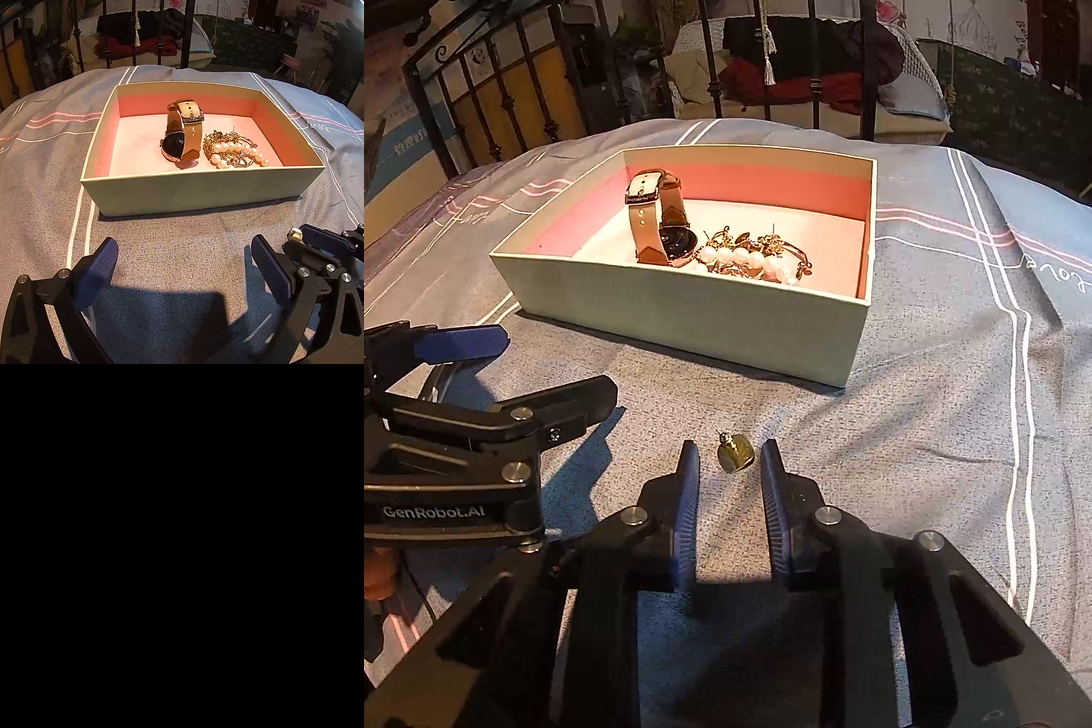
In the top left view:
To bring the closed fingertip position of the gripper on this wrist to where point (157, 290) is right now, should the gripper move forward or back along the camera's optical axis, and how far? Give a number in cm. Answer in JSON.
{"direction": "back", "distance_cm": 3.3}

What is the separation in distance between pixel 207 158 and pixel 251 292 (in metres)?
0.133

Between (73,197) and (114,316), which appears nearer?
(114,316)

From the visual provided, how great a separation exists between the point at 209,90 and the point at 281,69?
2988mm

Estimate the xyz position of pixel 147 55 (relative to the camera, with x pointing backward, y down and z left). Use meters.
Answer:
(-0.943, -0.879, 0.241)

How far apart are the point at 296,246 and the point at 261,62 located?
2.891 metres

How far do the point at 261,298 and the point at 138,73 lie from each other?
39.1 centimetres

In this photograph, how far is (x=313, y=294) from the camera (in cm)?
4.2

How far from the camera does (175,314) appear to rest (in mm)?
86

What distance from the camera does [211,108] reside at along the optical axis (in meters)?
0.222

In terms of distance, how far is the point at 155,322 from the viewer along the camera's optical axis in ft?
0.267

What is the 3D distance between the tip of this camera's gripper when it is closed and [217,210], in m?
0.033

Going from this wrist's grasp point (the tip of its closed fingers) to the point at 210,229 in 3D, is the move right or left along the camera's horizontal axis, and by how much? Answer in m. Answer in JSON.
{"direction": "right", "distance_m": 0.019}

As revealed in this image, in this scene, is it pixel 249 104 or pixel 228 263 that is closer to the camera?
pixel 228 263

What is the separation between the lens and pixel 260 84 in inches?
12.95

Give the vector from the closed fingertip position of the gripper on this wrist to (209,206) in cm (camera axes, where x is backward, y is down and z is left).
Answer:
(-0.6, -2.0, -1.9)

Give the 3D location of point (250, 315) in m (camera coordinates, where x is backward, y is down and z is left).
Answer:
(-0.085, 0.091, -0.047)

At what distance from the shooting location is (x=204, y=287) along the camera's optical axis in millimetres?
99

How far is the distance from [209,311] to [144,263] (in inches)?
2.20

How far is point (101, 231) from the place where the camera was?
0.117 m

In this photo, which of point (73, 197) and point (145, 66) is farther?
point (145, 66)

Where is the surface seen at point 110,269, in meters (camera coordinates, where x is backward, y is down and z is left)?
(-0.089, 0.053, 0.044)

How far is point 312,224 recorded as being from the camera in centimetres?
13.0

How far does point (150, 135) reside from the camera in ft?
0.633

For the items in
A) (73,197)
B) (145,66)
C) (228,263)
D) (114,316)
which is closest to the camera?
(114,316)

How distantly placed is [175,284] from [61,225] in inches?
3.98

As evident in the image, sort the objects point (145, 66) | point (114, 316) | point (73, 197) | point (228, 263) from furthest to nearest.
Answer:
point (145, 66) → point (73, 197) → point (228, 263) → point (114, 316)
